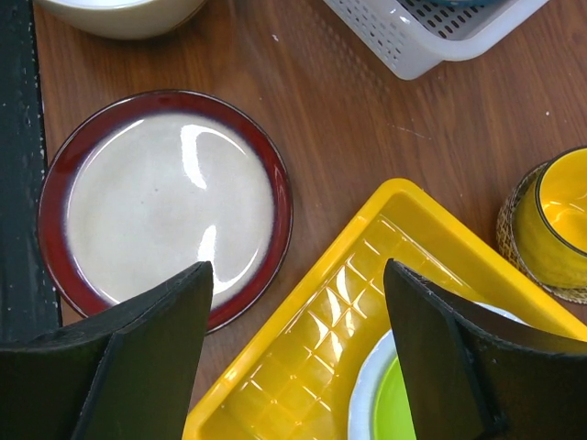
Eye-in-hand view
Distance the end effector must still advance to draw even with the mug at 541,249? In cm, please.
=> Around 6.8 cm forward.
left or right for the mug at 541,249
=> Right, judging by the image.
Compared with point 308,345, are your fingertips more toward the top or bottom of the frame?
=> The fingertips are nearer the top of the frame than point 308,345.
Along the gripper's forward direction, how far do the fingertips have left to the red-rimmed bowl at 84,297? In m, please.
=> Estimated 0.052 m.
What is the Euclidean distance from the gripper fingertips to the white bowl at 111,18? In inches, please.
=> About 9.7 in straight-line.
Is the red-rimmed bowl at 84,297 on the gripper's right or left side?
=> Pretty sure it's left.
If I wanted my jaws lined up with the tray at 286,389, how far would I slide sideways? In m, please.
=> 0.010 m to the left, approximately.
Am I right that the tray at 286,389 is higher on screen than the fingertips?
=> No.
